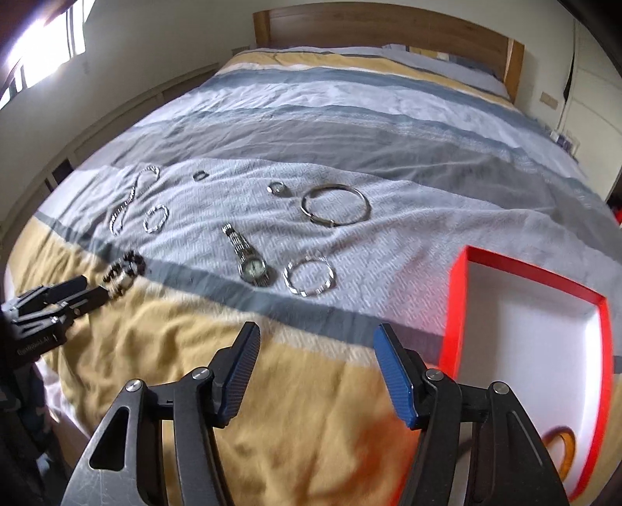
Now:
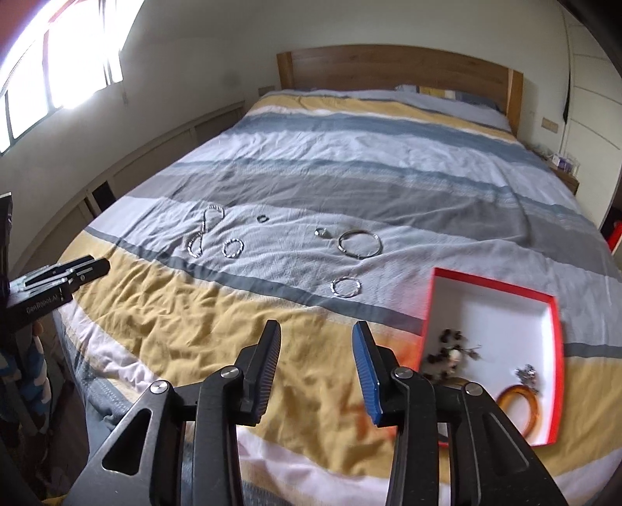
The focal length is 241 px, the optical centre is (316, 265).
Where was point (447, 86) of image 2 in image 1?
[440, 49]
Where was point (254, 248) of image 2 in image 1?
[180, 216]
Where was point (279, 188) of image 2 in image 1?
[230, 138]
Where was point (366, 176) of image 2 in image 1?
[346, 120]
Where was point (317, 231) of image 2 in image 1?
[270, 186]
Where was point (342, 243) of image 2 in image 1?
[307, 203]
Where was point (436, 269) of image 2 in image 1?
[467, 249]
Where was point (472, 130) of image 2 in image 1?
[469, 92]
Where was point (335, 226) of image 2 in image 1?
[298, 179]
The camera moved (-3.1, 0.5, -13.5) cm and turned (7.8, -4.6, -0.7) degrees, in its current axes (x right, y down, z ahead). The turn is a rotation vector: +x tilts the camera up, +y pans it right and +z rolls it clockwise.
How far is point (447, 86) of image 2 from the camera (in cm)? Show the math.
Match in image 1: (440, 49)
Lens distortion: too large to triangulate
Depth by eye ≈ 110.2 cm
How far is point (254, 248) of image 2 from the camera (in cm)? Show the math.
Match in image 1: (180, 216)
Lens distortion: too large to triangulate
Depth by eye ≈ 39.0 cm
